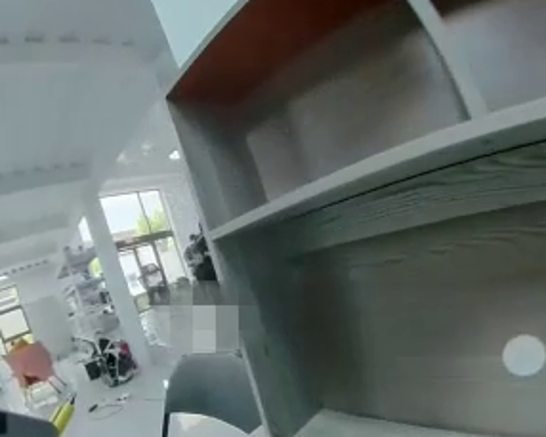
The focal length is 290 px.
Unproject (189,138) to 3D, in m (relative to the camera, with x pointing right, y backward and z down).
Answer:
(-0.110, -0.400, -0.114)

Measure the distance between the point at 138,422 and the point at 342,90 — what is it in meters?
2.497

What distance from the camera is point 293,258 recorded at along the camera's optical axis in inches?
17.56

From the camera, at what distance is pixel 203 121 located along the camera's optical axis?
42.9 centimetres

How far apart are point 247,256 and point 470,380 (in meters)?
0.334

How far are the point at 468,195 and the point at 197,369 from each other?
2.387ft

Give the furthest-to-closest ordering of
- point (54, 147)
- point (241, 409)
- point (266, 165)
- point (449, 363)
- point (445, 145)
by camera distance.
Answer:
1. point (54, 147)
2. point (241, 409)
3. point (266, 165)
4. point (449, 363)
5. point (445, 145)

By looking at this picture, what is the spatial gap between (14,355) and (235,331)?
4107 mm

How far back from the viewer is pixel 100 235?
3415mm

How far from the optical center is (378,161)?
0.232m

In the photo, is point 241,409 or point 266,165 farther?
point 241,409

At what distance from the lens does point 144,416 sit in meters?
1.802

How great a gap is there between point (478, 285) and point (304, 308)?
0.808ft

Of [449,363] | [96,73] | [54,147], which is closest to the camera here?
[449,363]

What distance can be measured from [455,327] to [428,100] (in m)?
0.255

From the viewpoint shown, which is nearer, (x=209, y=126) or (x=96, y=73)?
(x=209, y=126)

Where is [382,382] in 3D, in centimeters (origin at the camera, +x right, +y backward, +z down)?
(17.0, -36.9, 22.5)

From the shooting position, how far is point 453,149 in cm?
21.3

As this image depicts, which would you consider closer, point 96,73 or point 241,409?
point 241,409

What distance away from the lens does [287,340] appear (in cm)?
41.3

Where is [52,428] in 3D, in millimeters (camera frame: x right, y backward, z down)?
(-198, -163, 179)

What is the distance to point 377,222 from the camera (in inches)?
13.94

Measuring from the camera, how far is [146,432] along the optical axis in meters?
1.560
